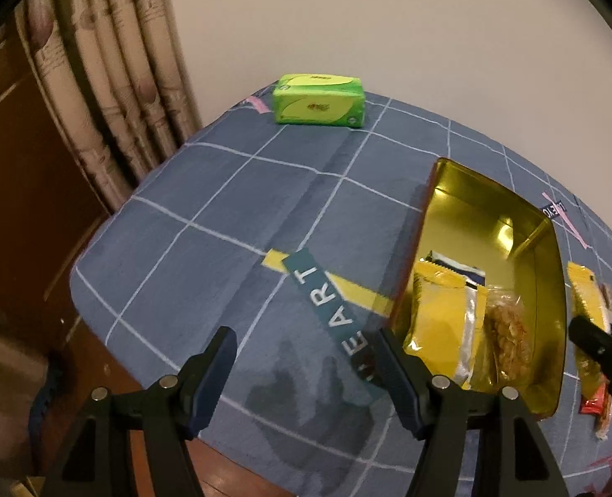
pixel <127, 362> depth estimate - 16.8 centimetres
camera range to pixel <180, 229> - 24.8 centimetres
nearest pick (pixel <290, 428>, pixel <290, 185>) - pixel <290, 428>
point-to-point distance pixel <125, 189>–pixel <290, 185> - 62.0 centimetres
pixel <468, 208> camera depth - 26.5 centimetres
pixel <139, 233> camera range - 24.7 centimetres
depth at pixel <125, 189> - 60.4 centimetres
